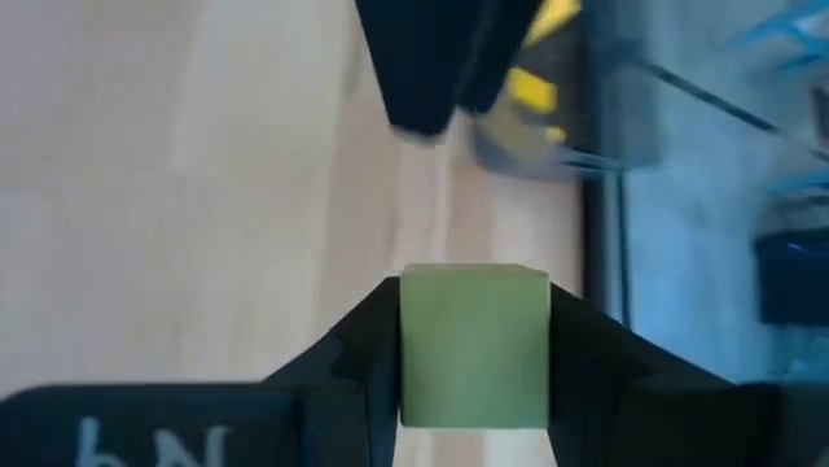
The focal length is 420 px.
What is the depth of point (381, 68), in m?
0.088
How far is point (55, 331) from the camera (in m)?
0.201
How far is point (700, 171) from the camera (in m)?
2.112
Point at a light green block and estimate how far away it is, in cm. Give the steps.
Pixel: (473, 305)
Edges: (475, 265), (475, 427)
Span in pixels = 427 − 265 = 162 px
Real span ≈ 3.3 cm
Depth = focal length × real span ÷ span in pixels = 420 × 3.3 ÷ 162 = 8.6 cm
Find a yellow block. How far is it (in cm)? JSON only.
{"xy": [531, 90], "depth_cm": 36.2}
